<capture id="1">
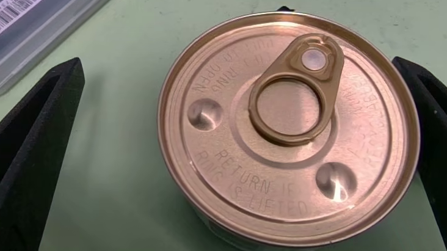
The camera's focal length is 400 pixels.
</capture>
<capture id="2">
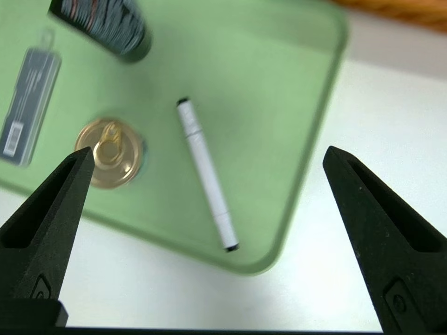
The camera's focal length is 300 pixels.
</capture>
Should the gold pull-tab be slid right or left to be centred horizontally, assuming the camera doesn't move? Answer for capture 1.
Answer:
Left.
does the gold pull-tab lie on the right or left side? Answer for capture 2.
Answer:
Left.
